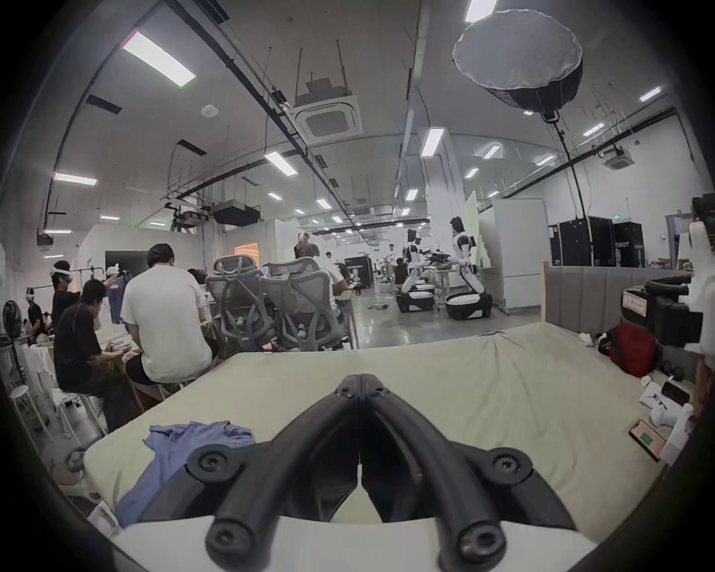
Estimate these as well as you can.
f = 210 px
Identify whichever of the spot at [276, 117] and the spot at [382, 301] lies farther from the camera.

the spot at [382, 301]

What's nearer the camera in this picture, the spot at [438, 208] or the spot at [302, 133]?

the spot at [302, 133]

What distance separates the spot at [210, 276] from the camera?

1.43 m

What is the distance between the camera and the spot at [237, 187]?

6.10 m

How far do you reckon the spot at [237, 187] is from the spot at [210, 276]?

6.50 m

Say how far the spot at [302, 133] is from the spot at [382, 301].

3.98 m

Let me know the depth of the spot at [335, 290].

1.83 m

The spot at [438, 208] and the spot at [335, 290]: distance?

5.05 m

